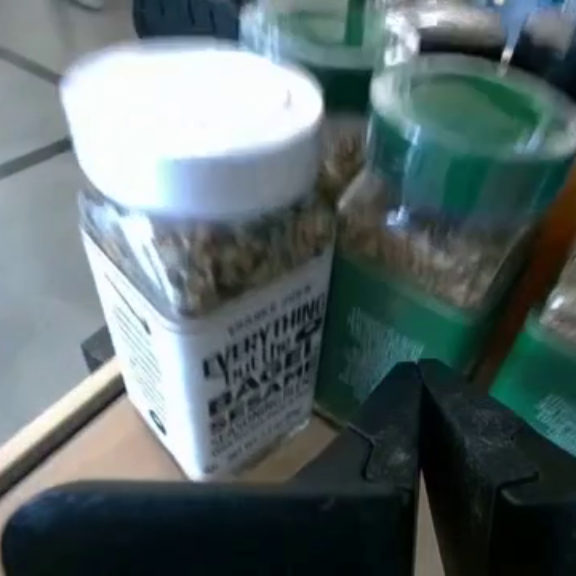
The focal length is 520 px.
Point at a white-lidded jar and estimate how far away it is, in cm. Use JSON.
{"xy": [194, 117], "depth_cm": 8.3}
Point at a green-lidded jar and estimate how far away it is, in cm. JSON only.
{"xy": [476, 136], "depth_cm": 9.4}
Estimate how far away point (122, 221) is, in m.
0.09
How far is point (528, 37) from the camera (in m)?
0.14
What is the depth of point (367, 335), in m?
0.13
